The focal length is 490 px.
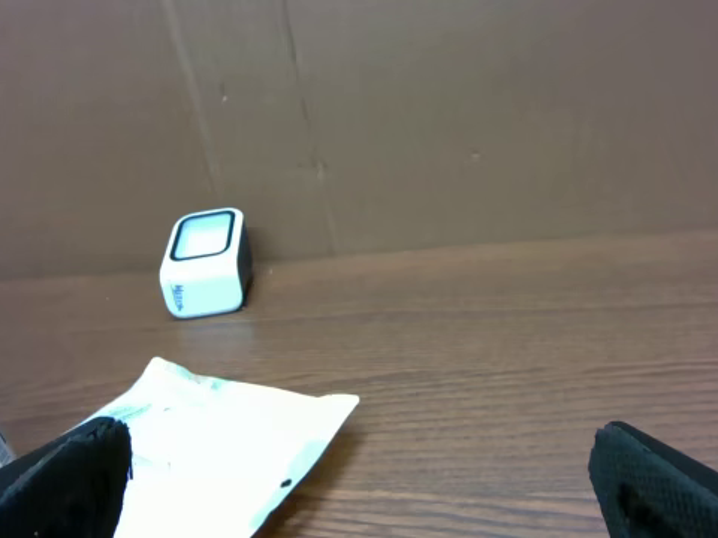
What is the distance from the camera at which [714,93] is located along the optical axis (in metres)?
0.494

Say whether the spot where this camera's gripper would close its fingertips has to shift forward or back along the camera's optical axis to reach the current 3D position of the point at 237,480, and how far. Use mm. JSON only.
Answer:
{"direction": "forward", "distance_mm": 204}

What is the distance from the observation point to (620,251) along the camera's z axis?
0.531 metres

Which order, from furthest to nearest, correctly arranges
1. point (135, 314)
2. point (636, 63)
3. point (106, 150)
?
point (106, 150), point (135, 314), point (636, 63)

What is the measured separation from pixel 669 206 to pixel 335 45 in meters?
0.424

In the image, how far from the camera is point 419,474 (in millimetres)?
309

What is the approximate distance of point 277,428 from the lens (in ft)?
1.091

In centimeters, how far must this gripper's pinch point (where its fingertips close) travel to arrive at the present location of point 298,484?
25.0

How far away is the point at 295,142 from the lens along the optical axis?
60.3 centimetres

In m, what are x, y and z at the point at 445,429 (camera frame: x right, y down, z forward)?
(0.061, 0.113, 0.341)

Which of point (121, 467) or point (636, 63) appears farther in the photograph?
point (636, 63)

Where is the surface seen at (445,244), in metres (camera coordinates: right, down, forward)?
(0.111, -0.032, 0.624)

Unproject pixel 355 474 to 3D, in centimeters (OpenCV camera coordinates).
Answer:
(-0.2, 13.5, 31.9)

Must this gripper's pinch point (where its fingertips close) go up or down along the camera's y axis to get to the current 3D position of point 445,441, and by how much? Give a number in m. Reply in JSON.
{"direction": "down", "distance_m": 0.084}

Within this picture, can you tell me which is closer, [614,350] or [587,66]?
[614,350]

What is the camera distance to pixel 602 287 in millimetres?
471

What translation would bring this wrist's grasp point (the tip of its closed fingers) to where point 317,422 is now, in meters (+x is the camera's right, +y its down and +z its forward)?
(-0.028, 0.067, 0.225)

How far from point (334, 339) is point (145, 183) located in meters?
0.384

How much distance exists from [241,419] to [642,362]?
30.4 centimetres

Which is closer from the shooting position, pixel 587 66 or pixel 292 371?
pixel 292 371

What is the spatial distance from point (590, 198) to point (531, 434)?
34.6 centimetres

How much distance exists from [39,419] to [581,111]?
618 millimetres

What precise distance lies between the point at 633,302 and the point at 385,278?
257 millimetres

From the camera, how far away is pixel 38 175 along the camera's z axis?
27.44 inches

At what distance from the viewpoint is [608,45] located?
495 mm

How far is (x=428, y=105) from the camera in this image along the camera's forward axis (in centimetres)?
55.4

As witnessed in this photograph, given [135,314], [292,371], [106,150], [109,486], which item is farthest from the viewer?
[106,150]
